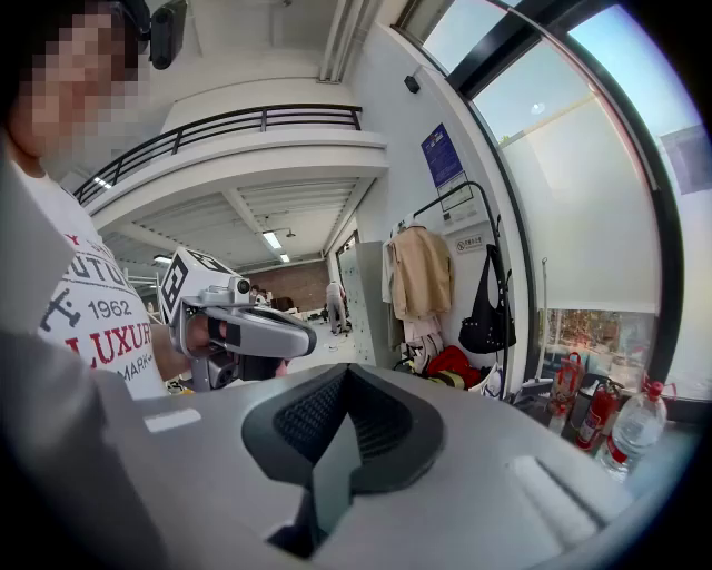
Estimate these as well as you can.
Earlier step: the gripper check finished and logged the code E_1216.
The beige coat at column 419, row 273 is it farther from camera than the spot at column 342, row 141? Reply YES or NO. NO.
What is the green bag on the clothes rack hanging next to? The bag on the rack is black, not green, and it hangs next to a beige coat.
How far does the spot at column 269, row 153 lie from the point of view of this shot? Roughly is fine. It's 1.4m away.
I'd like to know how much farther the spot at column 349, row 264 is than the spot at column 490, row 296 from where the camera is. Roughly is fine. Just about 1.5m.
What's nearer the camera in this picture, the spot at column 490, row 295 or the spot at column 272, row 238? The spot at column 490, row 295 is closest.
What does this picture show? A fisheye view from a gripper shows a person in a printed white shirt holding a handheld device in a bright room with a clothes rack, large windows and a balcony.
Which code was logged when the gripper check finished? The logged code was E_1216.
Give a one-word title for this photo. Workspace
